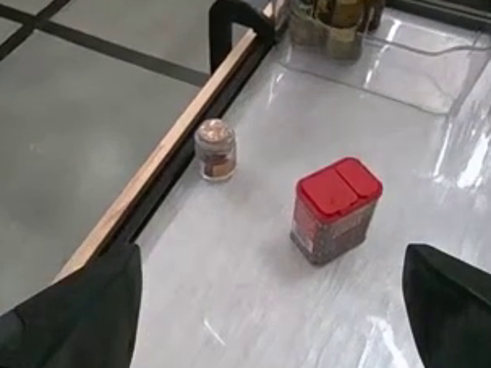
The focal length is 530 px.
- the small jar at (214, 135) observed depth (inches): 20.2
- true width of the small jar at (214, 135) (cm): 4.0
